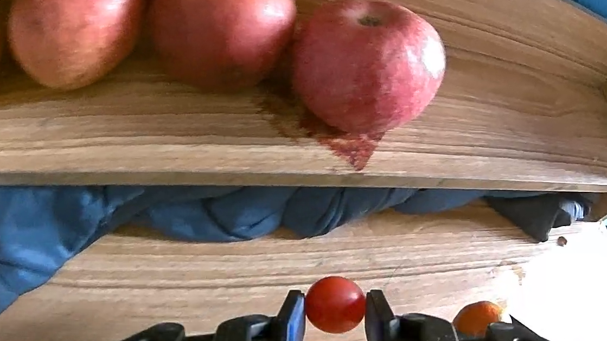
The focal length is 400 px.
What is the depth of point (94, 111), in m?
0.155
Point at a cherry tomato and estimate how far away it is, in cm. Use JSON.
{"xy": [335, 305], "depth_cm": 13.4}
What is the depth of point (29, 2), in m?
0.110
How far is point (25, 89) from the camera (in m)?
0.147
